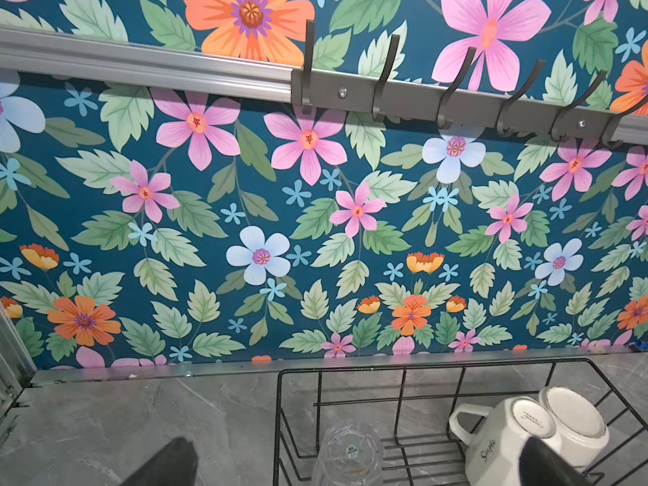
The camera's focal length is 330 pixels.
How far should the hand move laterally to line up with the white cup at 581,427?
right 0.268 m
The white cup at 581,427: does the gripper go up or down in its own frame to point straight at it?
down
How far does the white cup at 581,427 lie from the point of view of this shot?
0.400 m
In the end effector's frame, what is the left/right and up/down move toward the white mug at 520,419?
right 0.172 m, down 0.211 m
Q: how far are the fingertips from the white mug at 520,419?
0.330 m
